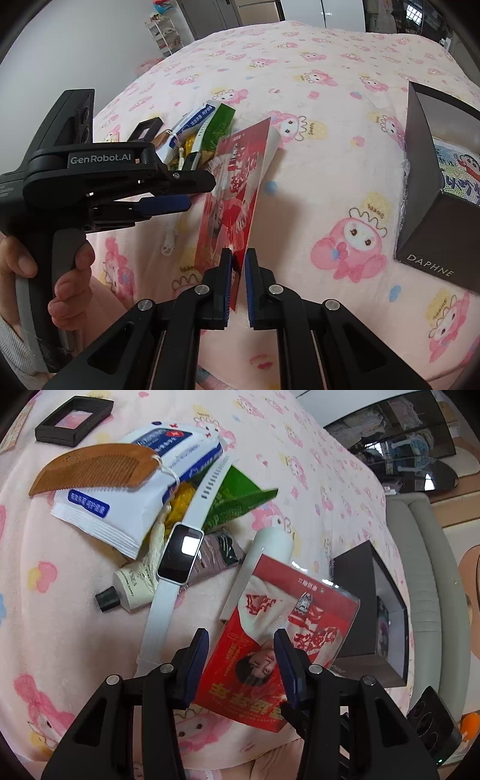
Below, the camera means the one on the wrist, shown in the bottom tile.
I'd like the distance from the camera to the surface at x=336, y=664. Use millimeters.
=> 254 millimeters
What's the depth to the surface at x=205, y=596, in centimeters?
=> 15.6 centimeters
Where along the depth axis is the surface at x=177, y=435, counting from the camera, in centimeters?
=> 11.2 centimeters
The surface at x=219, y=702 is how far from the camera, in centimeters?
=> 12.1 centimeters
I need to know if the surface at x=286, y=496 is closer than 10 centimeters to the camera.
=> no
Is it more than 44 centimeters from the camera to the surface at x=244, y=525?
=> no
